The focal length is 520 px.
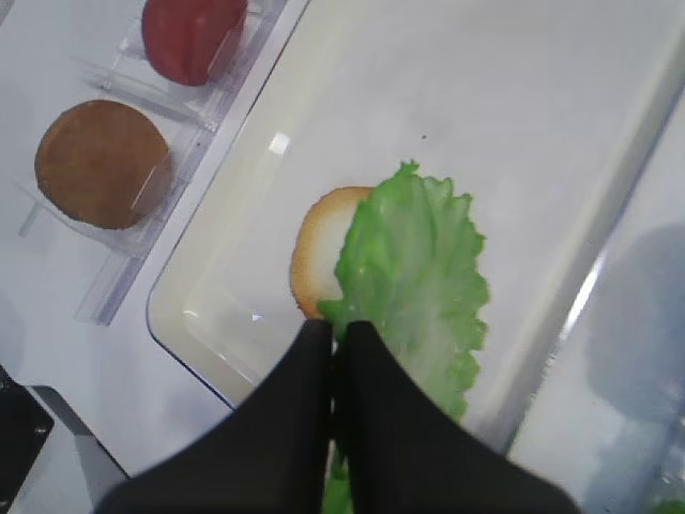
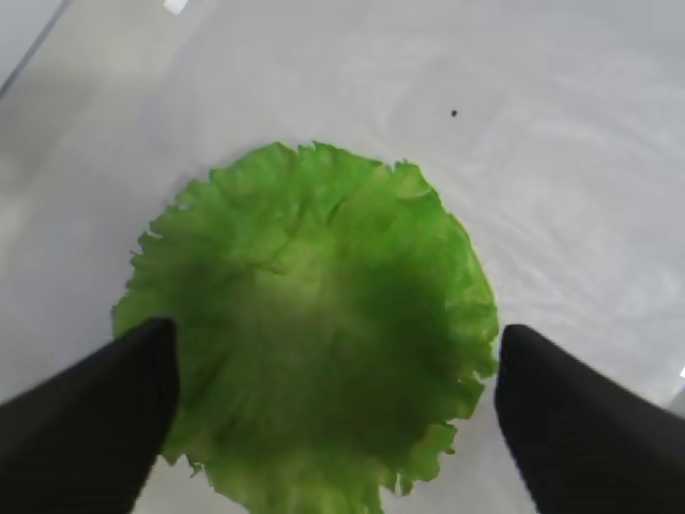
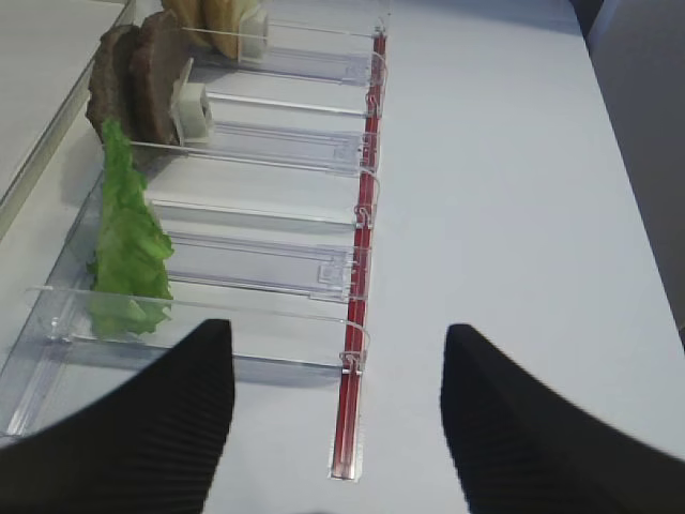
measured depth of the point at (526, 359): 31.1 cm
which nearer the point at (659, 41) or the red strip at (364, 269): The red strip at (364, 269)
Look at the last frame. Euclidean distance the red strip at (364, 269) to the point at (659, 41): 36.2 cm
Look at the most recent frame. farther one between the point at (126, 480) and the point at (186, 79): The point at (186, 79)
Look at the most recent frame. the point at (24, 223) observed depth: 34.3 cm
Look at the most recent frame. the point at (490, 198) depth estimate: 38.6 cm
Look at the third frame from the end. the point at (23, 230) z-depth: 51.6 cm
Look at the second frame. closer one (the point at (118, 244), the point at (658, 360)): The point at (658, 360)
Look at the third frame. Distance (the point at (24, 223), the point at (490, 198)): 32.0 cm
